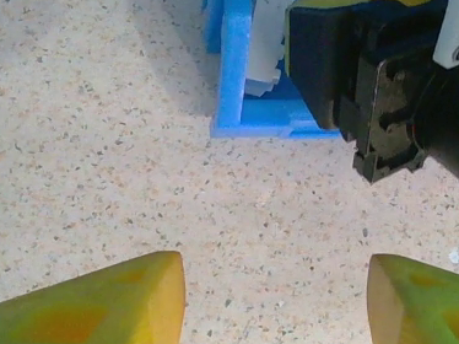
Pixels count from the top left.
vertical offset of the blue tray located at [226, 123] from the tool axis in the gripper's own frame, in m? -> 0.046 m down
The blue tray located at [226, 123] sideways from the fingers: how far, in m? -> 0.025 m to the left
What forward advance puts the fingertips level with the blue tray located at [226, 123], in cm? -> About 14.4 cm
